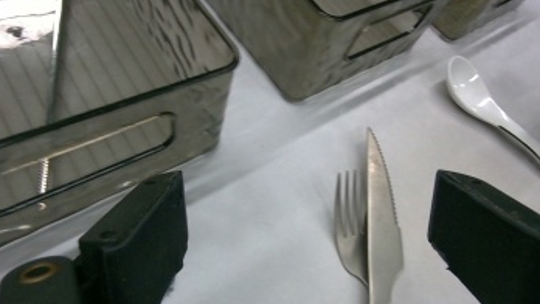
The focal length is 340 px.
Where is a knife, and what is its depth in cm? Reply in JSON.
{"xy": [384, 231], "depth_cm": 20.3}
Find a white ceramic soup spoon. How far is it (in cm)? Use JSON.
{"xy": [466, 84], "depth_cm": 28.0}
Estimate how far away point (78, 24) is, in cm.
22.6
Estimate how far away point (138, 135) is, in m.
0.200
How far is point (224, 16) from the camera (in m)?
0.256
